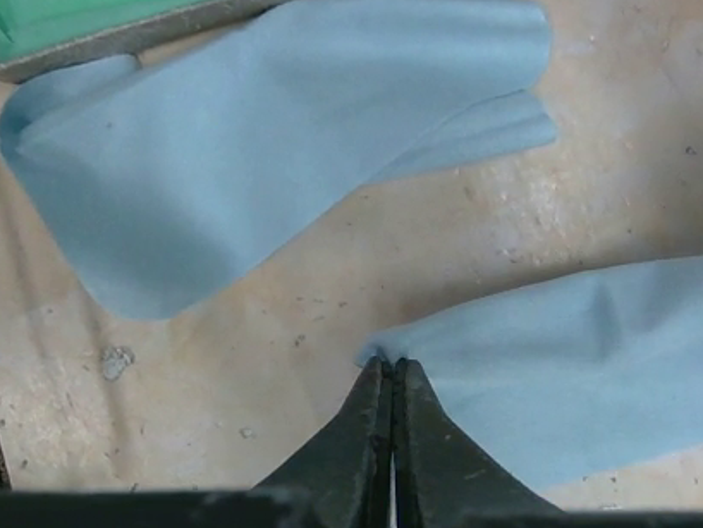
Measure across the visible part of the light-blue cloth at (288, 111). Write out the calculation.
Actual span ≈ 12.4 cm
Edges: (47, 223), (528, 1)
Span in pixels = √((528 − 47)² + (223 − 1)²) = 530 px
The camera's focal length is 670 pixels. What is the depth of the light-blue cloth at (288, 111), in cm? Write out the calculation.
Depth = focal length × actual span ÷ span in pixels = 670 × 12.4 ÷ 530 = 15.7 cm
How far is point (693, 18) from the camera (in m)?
0.180
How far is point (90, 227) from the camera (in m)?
0.146
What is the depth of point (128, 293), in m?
0.152
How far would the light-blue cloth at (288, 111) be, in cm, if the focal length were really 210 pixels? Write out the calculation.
Depth = focal length × actual span ÷ span in pixels = 210 × 12.4 ÷ 530 = 4.9 cm
